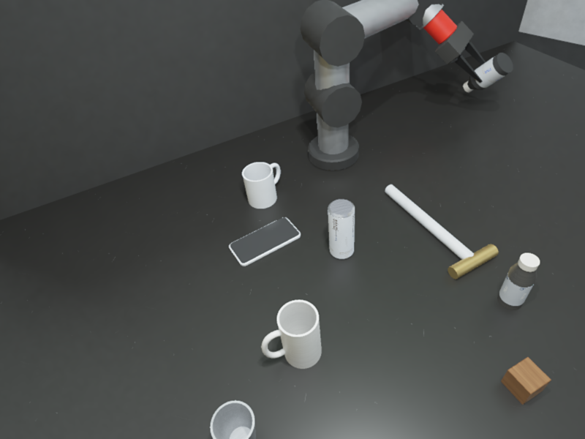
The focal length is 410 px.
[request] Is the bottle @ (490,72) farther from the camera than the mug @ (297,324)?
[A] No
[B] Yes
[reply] [B]
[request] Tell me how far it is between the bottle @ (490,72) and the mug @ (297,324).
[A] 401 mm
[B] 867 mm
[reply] [B]
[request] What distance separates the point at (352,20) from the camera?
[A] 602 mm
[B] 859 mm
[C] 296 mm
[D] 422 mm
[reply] [B]
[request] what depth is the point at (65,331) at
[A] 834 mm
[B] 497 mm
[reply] [A]
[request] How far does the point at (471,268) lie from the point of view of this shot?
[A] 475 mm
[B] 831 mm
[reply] [B]
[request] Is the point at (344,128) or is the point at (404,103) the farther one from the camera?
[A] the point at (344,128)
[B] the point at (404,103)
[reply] [B]
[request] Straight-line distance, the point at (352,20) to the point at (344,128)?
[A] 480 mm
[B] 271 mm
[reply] [B]
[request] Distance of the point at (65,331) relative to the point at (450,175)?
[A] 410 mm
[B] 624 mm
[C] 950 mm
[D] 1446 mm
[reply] [C]
